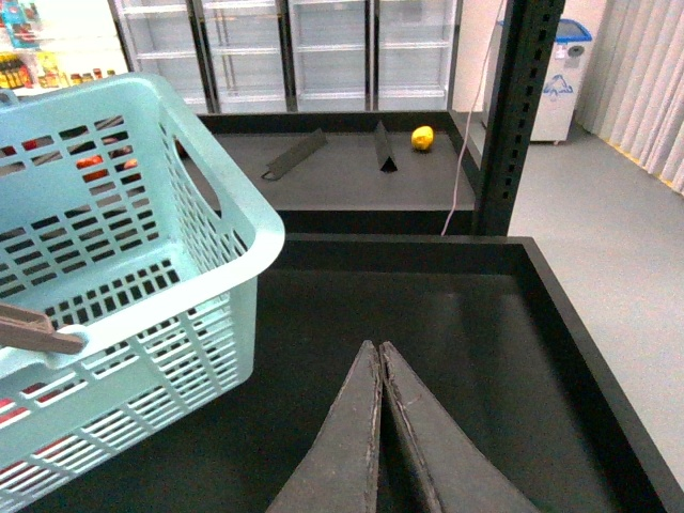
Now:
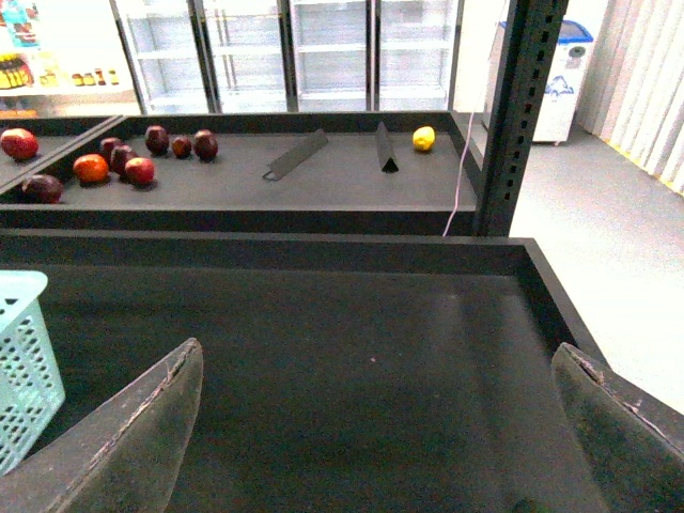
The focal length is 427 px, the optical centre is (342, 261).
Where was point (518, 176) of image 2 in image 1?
[517, 175]
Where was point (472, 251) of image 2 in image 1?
[471, 250]
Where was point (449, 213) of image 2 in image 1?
[447, 212]
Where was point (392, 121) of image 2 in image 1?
[391, 120]
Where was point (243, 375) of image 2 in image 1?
hidden
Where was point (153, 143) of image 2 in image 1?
hidden
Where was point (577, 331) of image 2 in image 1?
[575, 330]
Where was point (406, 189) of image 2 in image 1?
[405, 189]
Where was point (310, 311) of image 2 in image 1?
[309, 310]
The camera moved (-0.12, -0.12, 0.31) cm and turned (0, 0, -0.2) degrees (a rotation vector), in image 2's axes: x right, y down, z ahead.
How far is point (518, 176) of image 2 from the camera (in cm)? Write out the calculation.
Same point in image 1: (517, 175)
Lens distortion: small
With the camera's turn undone = (517, 175) rotated by (0, 0, 0.2) degrees = (517, 176)
Parallax in x = 517 − 518 = -1 px, too small to triangulate
Depth ≈ 71.8 cm
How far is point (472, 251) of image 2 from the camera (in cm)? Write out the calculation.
Same point in image 1: (471, 250)
Lens distortion: small
With the camera's turn undone = (471, 250) rotated by (0, 0, 0.2) degrees = (471, 250)
Parallax in x = 471 − 472 = -1 px, too small to triangulate
Depth ≈ 77.4 cm
